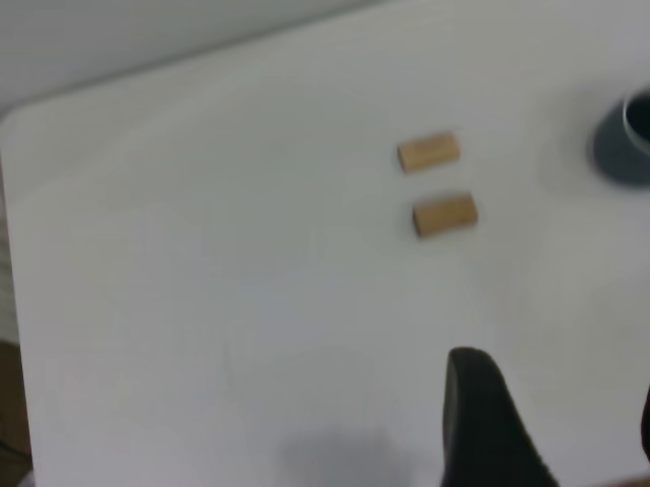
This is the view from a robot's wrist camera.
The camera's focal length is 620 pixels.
The direct distance between the surface at (206, 335) and the surface at (387, 205) works out to 9 inches.
The distance from the camera to the surface at (449, 125) comes out to 28 inches.
The camera is separated from the surface at (322, 331) by 26 inches.
From the viewpoint of this photo, the surface at (381, 209) is 27 inches away.
The segment joining the surface at (449, 125) and the surface at (530, 224) has a length of 6 inches.
